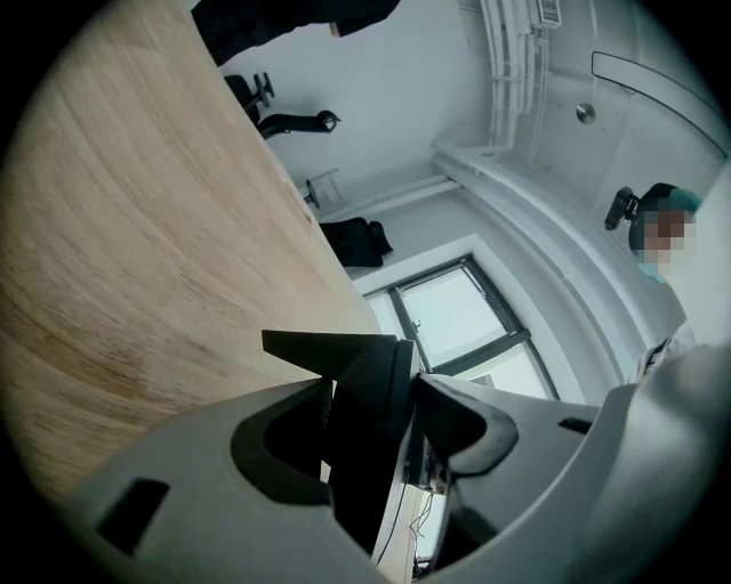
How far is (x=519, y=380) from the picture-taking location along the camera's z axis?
3.380ft

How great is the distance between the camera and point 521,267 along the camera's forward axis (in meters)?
1.14

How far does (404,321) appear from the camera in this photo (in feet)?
4.98

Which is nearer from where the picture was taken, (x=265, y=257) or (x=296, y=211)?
(x=265, y=257)

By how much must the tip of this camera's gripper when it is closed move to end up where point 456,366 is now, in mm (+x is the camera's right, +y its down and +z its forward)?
(631, 509, 1067)

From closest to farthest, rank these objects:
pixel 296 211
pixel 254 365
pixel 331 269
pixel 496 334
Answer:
pixel 254 365 < pixel 296 211 < pixel 331 269 < pixel 496 334

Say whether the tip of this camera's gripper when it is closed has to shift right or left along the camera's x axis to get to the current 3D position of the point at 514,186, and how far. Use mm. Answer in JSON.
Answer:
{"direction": "right", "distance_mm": 1045}

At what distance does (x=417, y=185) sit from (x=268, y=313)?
2021 millimetres

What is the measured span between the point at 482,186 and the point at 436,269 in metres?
0.92

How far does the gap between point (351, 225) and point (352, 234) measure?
0.10 metres

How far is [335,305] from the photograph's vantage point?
1.105 feet

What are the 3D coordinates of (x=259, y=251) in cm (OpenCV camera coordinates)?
(-11.8, -4.4, 16.3)

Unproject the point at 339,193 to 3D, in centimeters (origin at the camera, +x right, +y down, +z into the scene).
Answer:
(-36.8, -115.2, 182.8)

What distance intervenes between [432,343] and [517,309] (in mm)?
785

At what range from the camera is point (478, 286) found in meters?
1.47

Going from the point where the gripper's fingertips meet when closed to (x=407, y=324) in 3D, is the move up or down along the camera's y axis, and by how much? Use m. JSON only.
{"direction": "down", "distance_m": 0.229}

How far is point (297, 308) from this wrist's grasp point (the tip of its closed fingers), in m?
0.14

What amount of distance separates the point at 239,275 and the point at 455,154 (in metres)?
2.11

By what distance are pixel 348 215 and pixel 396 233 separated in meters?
0.54

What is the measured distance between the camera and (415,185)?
167.8 cm

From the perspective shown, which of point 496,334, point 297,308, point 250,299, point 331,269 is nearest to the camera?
point 250,299

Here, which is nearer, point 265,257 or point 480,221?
point 265,257

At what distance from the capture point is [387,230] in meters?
1.75

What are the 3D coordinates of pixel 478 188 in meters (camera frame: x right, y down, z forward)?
(0.996, -0.976, 1.332)

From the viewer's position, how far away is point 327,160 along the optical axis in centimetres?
152.9

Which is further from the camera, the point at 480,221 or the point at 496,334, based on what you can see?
the point at 480,221

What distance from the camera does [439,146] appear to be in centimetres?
153.8
